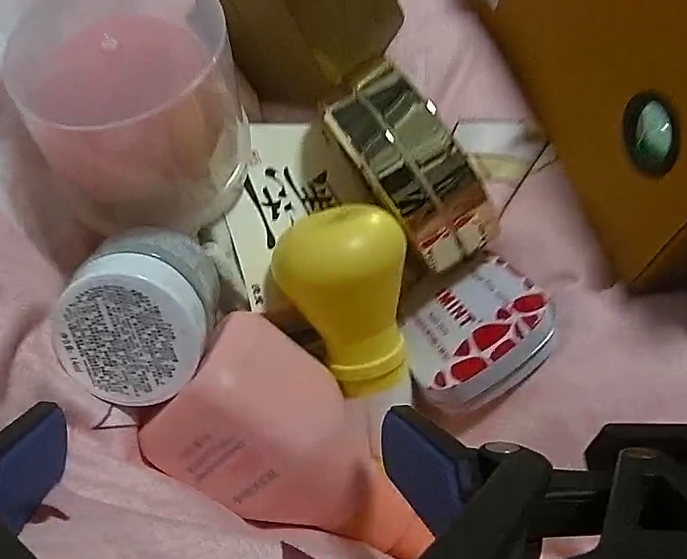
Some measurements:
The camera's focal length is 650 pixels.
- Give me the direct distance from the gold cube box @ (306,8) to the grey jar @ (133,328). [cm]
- 12.4 centimeters
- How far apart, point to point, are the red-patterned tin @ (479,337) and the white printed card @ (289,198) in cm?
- 7.4 centimeters
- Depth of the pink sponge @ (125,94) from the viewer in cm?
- 14.6 centimeters
